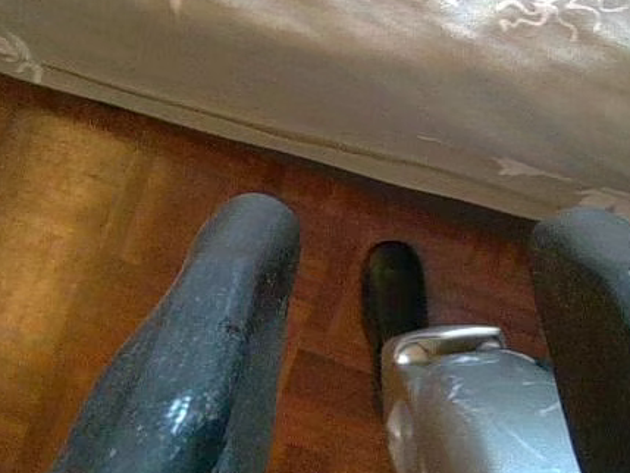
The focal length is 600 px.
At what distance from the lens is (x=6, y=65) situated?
486 millimetres

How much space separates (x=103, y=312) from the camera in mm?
702

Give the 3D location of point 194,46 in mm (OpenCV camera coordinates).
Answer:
(-60, -96, 301)

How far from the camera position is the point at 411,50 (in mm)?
256

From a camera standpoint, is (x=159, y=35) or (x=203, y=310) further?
(x=159, y=35)

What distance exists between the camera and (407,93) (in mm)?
279

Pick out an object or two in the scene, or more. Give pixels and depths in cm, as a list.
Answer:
- wooden parquet floor (34, 290): 70.9 cm

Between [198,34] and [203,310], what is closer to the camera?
[203,310]

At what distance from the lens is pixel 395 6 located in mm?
247

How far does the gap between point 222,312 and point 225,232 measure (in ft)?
0.072

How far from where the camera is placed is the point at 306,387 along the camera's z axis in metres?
0.688

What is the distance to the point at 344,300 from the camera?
68.1 centimetres

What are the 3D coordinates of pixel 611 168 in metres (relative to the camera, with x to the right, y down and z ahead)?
(0.152, -0.035, 0.289)

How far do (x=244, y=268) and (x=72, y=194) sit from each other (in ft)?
2.236

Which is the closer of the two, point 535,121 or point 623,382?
point 623,382

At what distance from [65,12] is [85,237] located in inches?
16.63

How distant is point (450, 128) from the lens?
0.983 feet

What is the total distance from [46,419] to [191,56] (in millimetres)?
551
